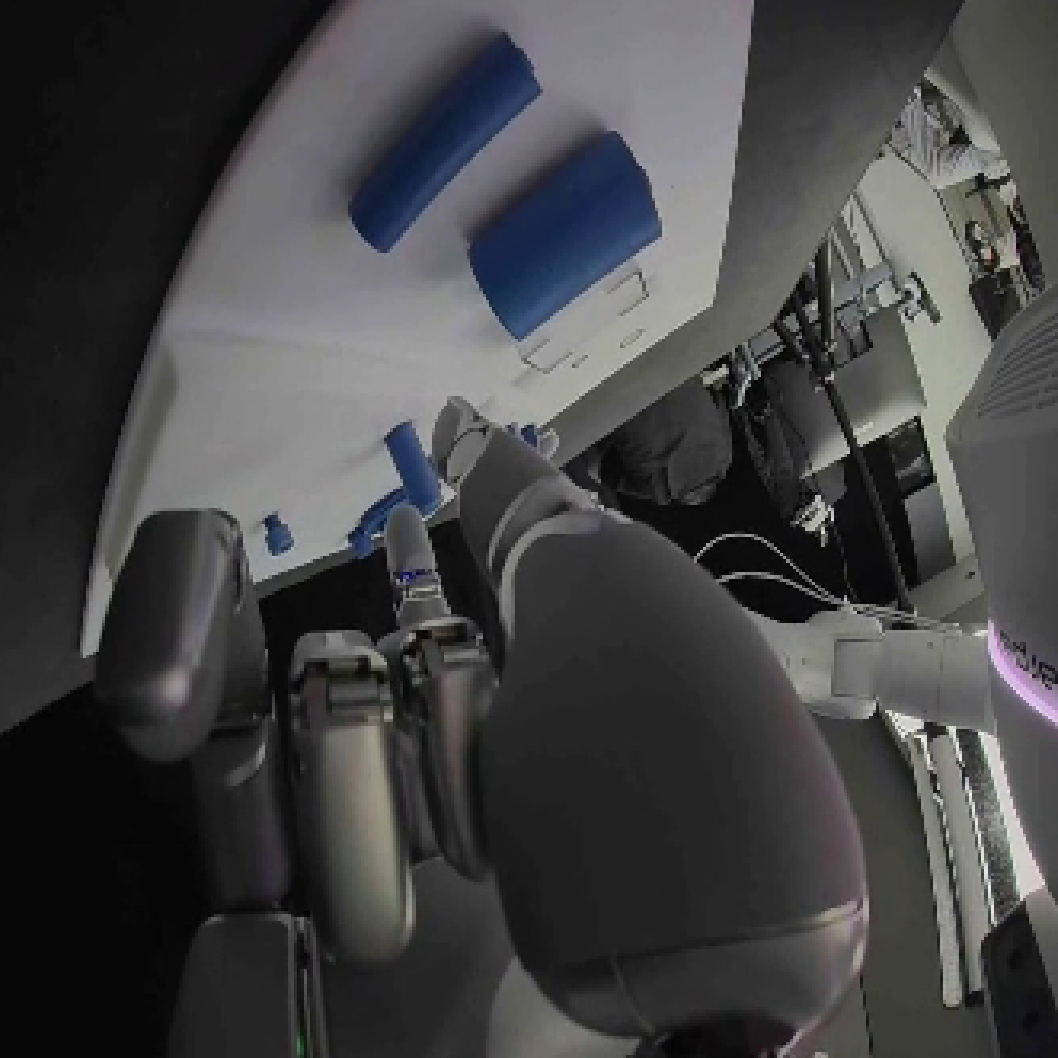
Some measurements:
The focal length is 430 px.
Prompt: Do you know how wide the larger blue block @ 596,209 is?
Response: Probably around 3.2 cm.

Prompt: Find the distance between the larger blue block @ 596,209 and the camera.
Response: I'd say 10.9 cm.

